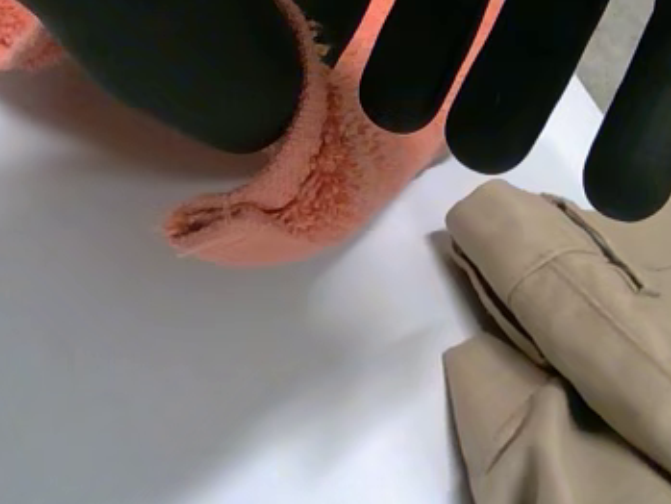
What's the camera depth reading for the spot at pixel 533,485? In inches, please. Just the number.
7.1
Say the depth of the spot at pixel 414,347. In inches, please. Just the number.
8.7
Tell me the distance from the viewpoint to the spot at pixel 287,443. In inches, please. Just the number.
6.8
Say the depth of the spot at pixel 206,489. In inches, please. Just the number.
6.0
